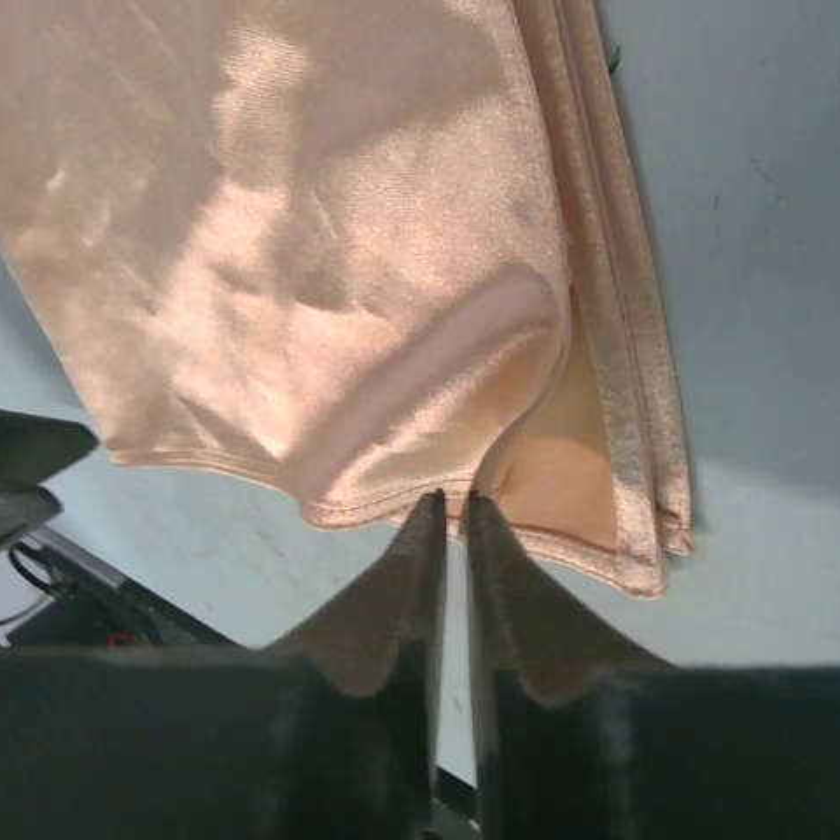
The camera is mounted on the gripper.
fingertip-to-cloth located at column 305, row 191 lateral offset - 3 centimetres left
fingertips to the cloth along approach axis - 6 centimetres
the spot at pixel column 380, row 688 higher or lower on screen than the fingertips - lower
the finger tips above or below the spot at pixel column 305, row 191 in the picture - below
